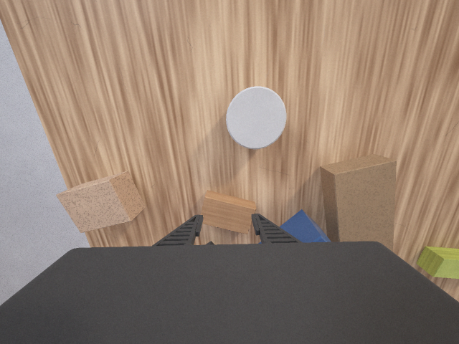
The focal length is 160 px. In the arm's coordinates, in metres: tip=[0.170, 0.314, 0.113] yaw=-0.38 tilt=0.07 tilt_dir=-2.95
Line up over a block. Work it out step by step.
Block: pixel (227, 212)
Going straight down, the gripper lands at: (230, 183)
Offset right in the image ~ -0.003 m
Offset up in the image ~ -0.027 m
Image right, in the arm's axes = (cos(yaw), sin(yaw)) = (cos(-0.38), sin(-0.38)) = (0.929, -0.371)
Image up, in the arm's axes = (-sin(yaw), cos(yaw)) = (0.371, 0.929)
Move = offset right * image right + offset up * image up = -0.003 * (0.929, -0.371) + (-0.027) * (0.371, 0.929) = (-0.013, -0.024) m
New position = tip + move = (0.170, 0.314) + (-0.013, -0.024) = (0.157, 0.290) m
Distance to move = sqrt((-0.013)**2 + (-0.024)**2) = 0.027 m
Lined up before the move (within 0.02 m)? 0.027 >= 0.02, so no
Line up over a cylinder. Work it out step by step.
Cylinder: pixel (256, 117)
Going straight down, the gripper lands at: (230, 183)
Offset right in the image ~ 0.023 m
Offset up in the image ~ 0.072 m
Image right, in the arm's axes = (cos(yaw), sin(yaw)) = (cos(-0.38), sin(-0.38)) = (0.929, -0.371)
Image up, in the arm's axes = (-sin(yaw), cos(yaw)) = (0.371, 0.929)
Move = offset right * image right + offset up * image up = 0.023 * (0.929, -0.371) + 0.072 * (0.371, 0.929) = (0.048, 0.058) m
New position = tip + move = (0.170, 0.314) + (0.048, 0.058) = (0.218, 0.372) m
Distance to move = sqrt(0.048**2 + 0.058**2) = 0.075 m
Lined up before the move (within 0.02 m)? 0.075 >= 0.02, so no
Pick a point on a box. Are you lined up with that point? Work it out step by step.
Box: pixel (360, 199)
Going straight down, the gripper lands at: (230, 183)
Offset right in the image ~ 0.128 m
Offset up in the image ~ -0.005 m
Image right, in the arm's axes = (cos(yaw), sin(yaw)) = (cos(-0.38), sin(-0.38)) = (0.929, -0.371)
Image up, in the arm's axes = (-sin(yaw), cos(yaw)) = (0.371, 0.929)
Move = offset right * image right + offset up * image up = 0.128 * (0.929, -0.371) + (-0.005) * (0.371, 0.929) = (0.117, -0.052) m
New position = tip + move = (0.170, 0.314) + (0.117, -0.052) = (0.287, 0.262) m
Distance to move = sqrt(0.117**2 + (-0.052)**2) = 0.128 m
Lined up (within 0.02 m)? 0.128 >= 0.02, so no
